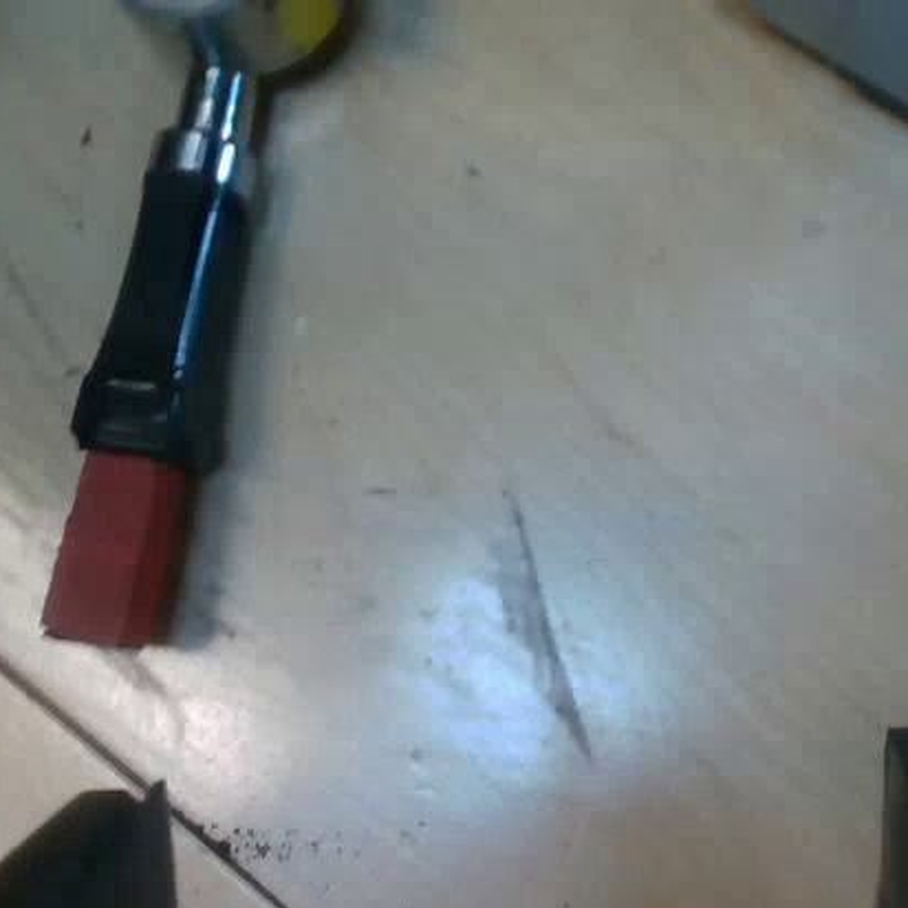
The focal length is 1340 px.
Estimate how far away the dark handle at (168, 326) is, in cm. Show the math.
Real span ≈ 7.0 cm
Opposite edges: (143, 455), (198, 174)
Span in the image = √((198 − 143)² + (455 − 174)²) = 286 px
Depth = focal length × real span / span in the image = 1340 × 7.0 / 286 = 32.8 cm
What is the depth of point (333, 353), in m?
0.339
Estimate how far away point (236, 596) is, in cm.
33.6
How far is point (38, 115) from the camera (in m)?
0.359
